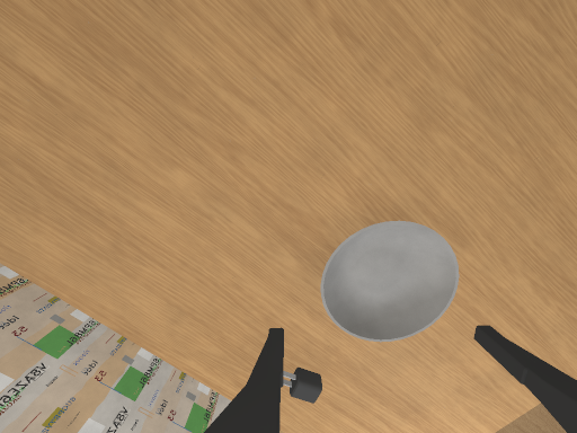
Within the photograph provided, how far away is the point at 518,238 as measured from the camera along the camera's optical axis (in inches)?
10.05

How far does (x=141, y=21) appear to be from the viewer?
0.660 ft

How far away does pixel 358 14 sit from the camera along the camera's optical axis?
0.199 meters

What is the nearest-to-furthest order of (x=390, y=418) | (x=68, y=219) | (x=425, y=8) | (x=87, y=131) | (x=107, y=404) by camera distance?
1. (x=425, y=8)
2. (x=87, y=131)
3. (x=68, y=219)
4. (x=390, y=418)
5. (x=107, y=404)

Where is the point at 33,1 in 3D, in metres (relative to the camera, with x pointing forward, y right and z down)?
(0.198, -0.217, -0.182)

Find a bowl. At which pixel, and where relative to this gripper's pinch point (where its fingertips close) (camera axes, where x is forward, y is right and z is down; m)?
(389, 281), offset (0.149, 0.070, 0.015)

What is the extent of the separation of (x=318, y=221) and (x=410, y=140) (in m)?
0.120

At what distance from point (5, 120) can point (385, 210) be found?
38.6 cm

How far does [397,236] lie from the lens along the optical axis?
245 mm

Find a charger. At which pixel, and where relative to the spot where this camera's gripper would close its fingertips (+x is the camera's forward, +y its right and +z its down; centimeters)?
[303,385], offset (16.7, -2.7, 14.7)

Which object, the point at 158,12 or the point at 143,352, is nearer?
the point at 158,12

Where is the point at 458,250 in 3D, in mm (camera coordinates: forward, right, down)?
(259, 189, 38)

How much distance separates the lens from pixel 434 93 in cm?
21.6

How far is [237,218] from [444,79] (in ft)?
0.780

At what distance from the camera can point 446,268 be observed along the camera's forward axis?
0.238 metres

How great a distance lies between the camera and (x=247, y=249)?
0.260 metres

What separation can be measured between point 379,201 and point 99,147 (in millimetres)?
287

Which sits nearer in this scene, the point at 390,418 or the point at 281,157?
the point at 281,157

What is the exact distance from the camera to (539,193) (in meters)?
0.241
